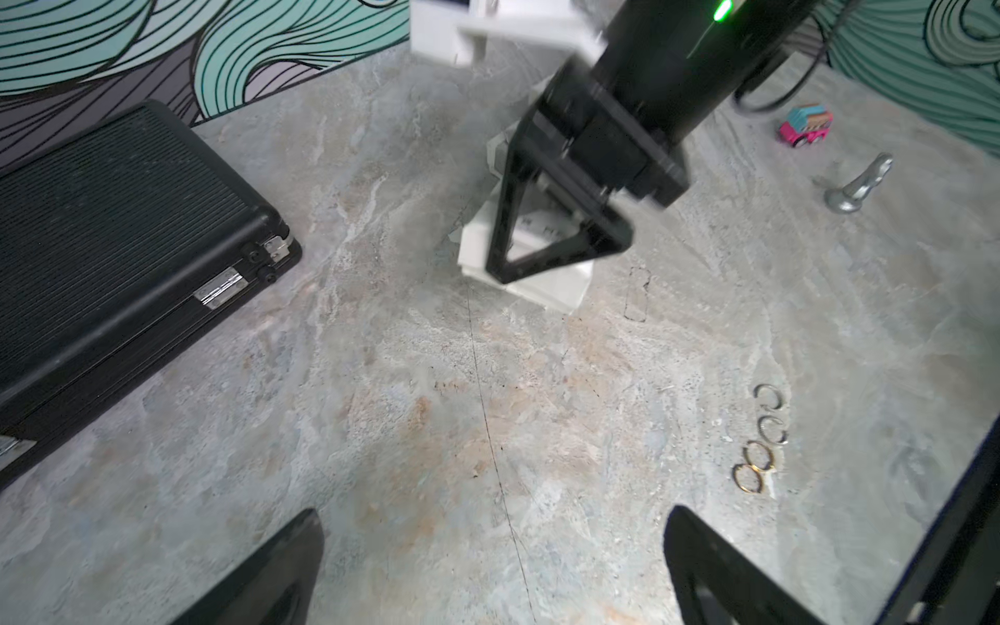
Give the two-axis move, ignoring depth, that centers the gripper on the black case seen at 144,241.
[A] left 27 centimeters, up 2 centimeters
[B] right 27 centimeters, up 2 centimeters
Answer: A
What is the projected distance from the fingertips to the black case seen at 144,241 along the approach direction?
[A] 13 centimeters
[B] 20 centimeters
Answer: B
